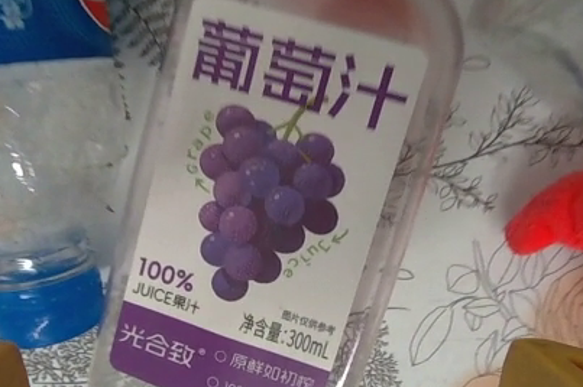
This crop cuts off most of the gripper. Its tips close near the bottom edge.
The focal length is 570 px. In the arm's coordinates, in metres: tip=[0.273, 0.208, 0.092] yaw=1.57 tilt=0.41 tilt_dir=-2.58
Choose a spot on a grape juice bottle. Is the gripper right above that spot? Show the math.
Grape juice bottle: pixel (282, 210)
Spot straight below the gripper: (301, 297)
Error right in the image ≈ -0.004 m
Error up in the image ≈ 0.020 m
Image right, in the arm's axes = (cos(yaw), sin(yaw)) = (cos(1.57), sin(1.57)) = (0.001, 1.000)
Image up, in the arm's axes = (-sin(yaw), cos(yaw)) = (-1.000, 0.001)
Move = error right · image right + error up · image up = -0.004 · (0.001, 1.000) + 0.020 · (-1.000, 0.001) = (-0.020, -0.004) m
Goal = tip + move = (0.273, 0.208) + (-0.020, -0.004) = (0.253, 0.204) m
Length of the move = √((-0.020)² + (-0.004)²) = 0.02040 m
Lined up (within 0.02 m)? 0.02040 ≥ 0.02, so no
